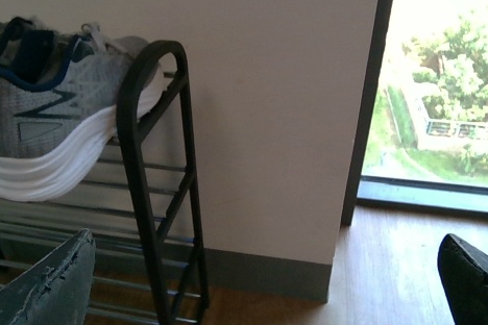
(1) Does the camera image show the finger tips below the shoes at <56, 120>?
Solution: Yes.
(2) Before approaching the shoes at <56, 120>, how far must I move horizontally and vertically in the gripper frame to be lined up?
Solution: Left 0.164 metres; down 0.088 metres.
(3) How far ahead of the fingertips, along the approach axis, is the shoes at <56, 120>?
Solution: 0.252 metres.
